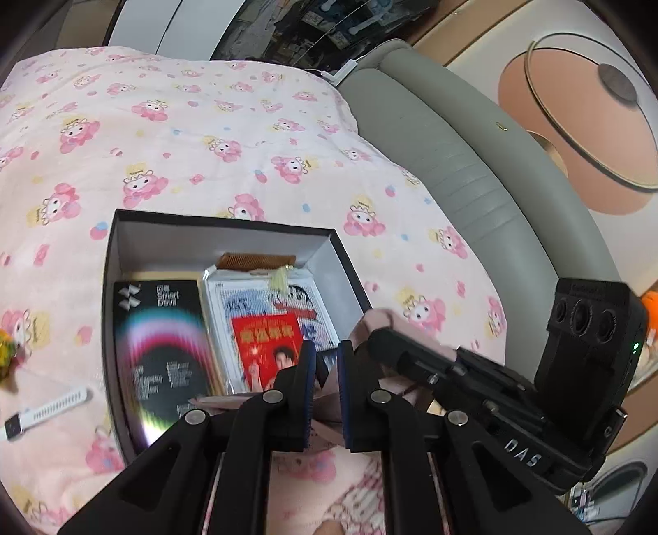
camera-to-brown comb at column 255, row 259 distance: 360 millimeters
the black box at column 230, row 243 distance from viewpoint: 344 millimeters
more remote of the grey padded headboard at column 452, row 173 and the pink patterned quilt at column 185, row 136: the grey padded headboard
the surface at column 468, row 228 camera range: 645 millimeters
farthest of the surface at column 148, row 229 and the surface at column 526, row 399: the surface at column 148, row 229
depth to the surface at column 376, row 198: 556 millimeters
